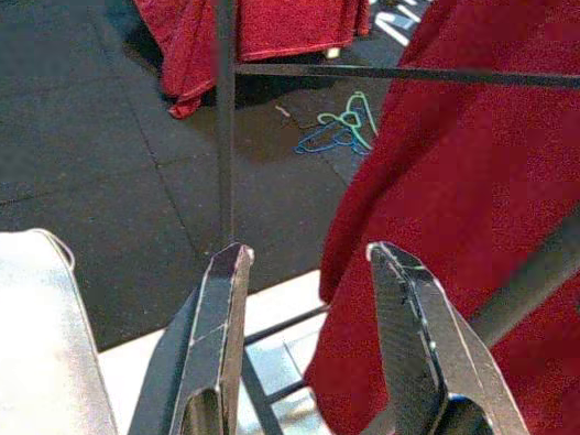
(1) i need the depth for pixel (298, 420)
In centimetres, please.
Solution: About 83.4 centimetres
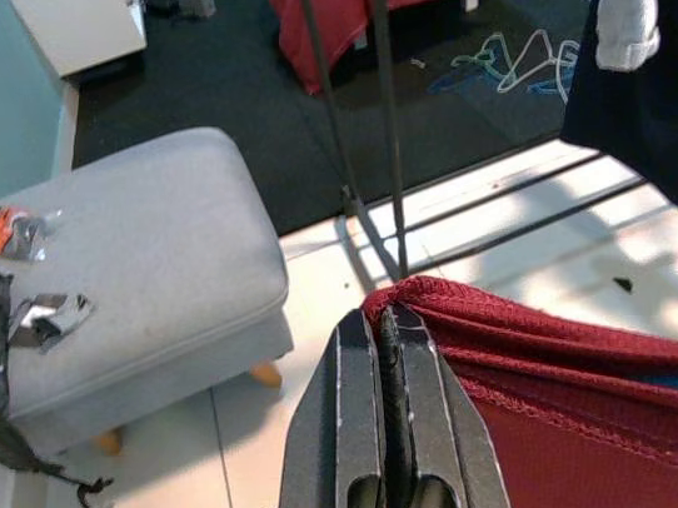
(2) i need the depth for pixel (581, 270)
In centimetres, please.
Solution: About 106.3 centimetres
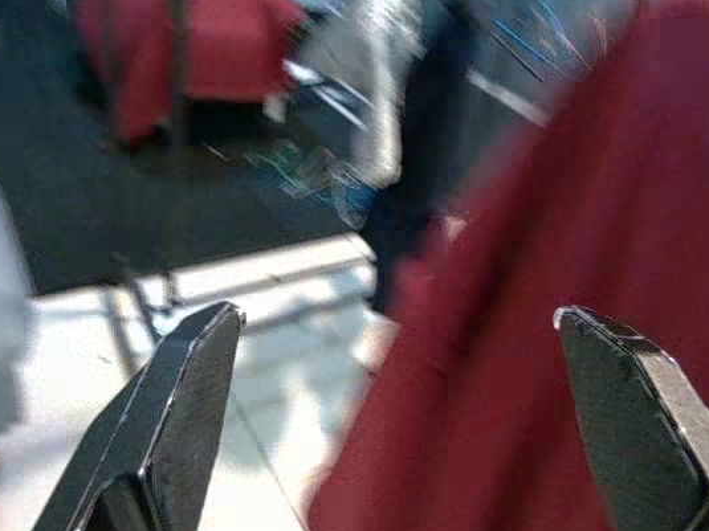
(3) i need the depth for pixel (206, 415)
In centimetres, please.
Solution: About 8.9 centimetres
